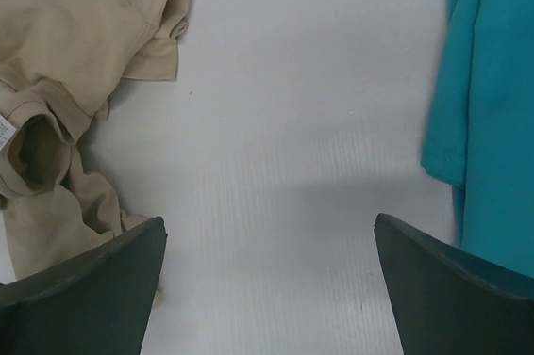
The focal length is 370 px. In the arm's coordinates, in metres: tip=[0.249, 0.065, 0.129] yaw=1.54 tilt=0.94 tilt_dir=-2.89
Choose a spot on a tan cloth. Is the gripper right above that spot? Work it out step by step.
Tan cloth: pixel (57, 39)
Where the gripper would land: (330, 206)
Offset right in the image ≈ -0.199 m
Offset up in the image ≈ 0.127 m
Image right, in the arm's axes = (cos(yaw), sin(yaw)) = (cos(1.54), sin(1.54)) = (0.031, 1.000)
Image up, in the arm's axes = (-sin(yaw), cos(yaw)) = (-1.000, 0.031)
Move = offset right · image right + offset up · image up = -0.199 · (0.031, 1.000) + 0.127 · (-1.000, 0.031) = (-0.133, -0.195) m
Target = tip + move = (0.249, 0.065) + (-0.133, -0.195) = (0.116, -0.130) m
Length of the move = √((-0.133)² + (-0.195)²) = 0.236 m
Lined up (within 0.02 m)? 0.236 ≥ 0.02, so no
